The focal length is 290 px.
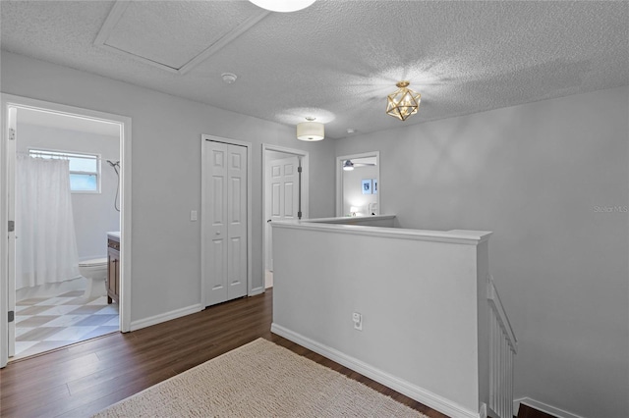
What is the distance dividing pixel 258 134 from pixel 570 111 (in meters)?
3.71

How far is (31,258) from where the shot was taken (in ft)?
13.6

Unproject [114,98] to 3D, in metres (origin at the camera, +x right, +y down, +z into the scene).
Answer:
(-1.93, -1.07, 2.83)

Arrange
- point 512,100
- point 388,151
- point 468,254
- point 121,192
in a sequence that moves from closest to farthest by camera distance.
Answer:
point 468,254 → point 121,192 → point 512,100 → point 388,151

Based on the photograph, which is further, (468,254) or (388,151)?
(388,151)

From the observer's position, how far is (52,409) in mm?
1820

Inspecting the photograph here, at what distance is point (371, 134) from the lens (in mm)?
4973

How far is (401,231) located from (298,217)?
3.08m

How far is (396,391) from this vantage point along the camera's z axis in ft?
6.59

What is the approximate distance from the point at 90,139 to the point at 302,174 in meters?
3.50

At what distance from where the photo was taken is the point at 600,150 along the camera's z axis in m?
3.05

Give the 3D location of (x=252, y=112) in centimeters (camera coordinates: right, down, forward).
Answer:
(-82, -127, 386)

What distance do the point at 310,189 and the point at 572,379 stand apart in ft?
13.2

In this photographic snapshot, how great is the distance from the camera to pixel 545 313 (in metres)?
3.36

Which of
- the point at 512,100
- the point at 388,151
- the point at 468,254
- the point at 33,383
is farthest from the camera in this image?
the point at 388,151

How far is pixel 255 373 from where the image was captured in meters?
2.20

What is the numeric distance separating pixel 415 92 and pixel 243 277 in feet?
10.2

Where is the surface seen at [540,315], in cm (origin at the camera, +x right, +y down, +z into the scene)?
(261, 123, 339)

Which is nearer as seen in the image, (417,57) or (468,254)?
(468,254)

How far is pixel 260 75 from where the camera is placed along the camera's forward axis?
2.72 m

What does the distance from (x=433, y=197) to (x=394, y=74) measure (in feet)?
7.20

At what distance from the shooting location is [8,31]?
6.66ft

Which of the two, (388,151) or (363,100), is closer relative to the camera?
(363,100)
